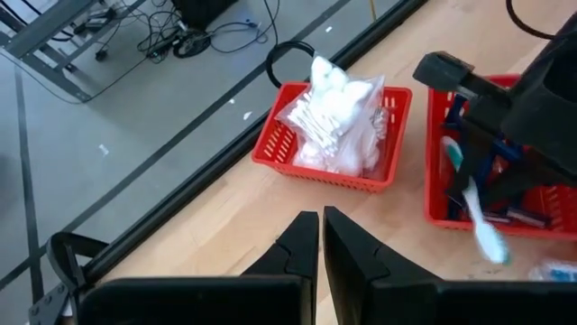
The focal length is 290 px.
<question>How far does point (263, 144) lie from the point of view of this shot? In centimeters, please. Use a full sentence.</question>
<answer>The range from the camera to point (263, 144) is 34.4 centimeters.</answer>
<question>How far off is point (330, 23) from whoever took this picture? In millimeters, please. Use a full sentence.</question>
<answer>From where the picture was taken, point (330, 23) is about 1769 millimeters away.</answer>
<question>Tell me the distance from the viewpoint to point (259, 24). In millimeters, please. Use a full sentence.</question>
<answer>Point (259, 24) sits 1987 millimeters from the camera.</answer>
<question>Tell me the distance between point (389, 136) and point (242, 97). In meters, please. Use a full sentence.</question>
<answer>The vector from point (389, 136) to point (242, 97) has a length of 1.469 meters.</answer>
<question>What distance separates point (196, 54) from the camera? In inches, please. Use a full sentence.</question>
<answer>Looking through the camera, point (196, 54) is about 80.5 inches away.</answer>
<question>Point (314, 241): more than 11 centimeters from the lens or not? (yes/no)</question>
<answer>no</answer>
